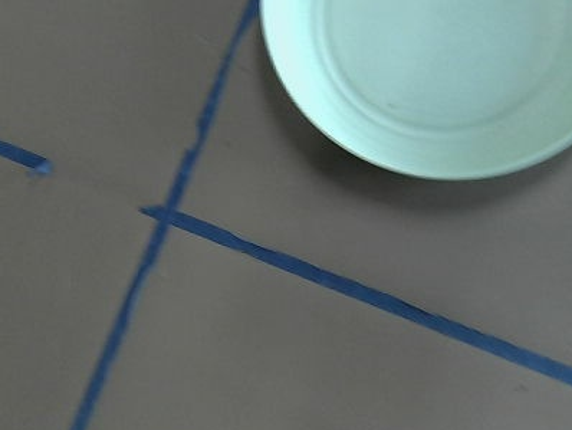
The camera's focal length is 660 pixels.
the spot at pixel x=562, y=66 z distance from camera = 40.4 centimeters.
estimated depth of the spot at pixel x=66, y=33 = 48.1 centimeters.
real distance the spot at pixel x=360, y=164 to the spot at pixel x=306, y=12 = 10.4 centimeters.
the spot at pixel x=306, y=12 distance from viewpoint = 43.7 centimeters.
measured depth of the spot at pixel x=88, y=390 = 43.2 centimeters.
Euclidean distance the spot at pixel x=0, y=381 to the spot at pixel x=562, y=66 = 41.3 centimeters.
